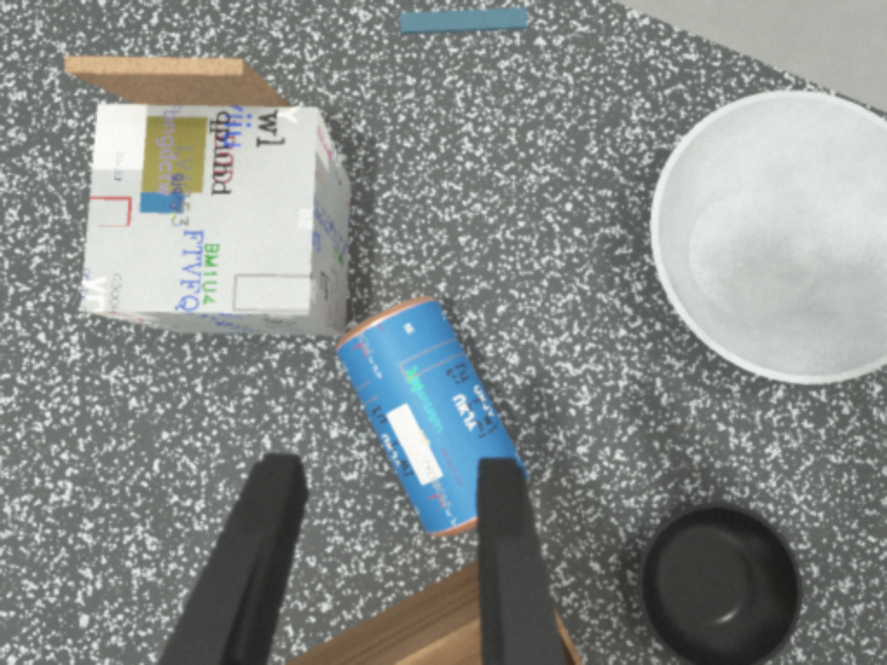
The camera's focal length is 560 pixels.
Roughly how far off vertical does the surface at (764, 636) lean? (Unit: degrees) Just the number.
34
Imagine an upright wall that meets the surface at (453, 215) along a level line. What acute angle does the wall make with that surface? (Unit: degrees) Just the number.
90
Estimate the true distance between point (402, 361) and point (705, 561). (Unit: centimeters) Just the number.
22.6
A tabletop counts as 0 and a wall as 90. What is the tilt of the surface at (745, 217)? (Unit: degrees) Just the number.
0
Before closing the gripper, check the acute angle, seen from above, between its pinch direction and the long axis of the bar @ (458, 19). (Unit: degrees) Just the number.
3
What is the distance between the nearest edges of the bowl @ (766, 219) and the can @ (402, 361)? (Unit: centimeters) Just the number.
11.4
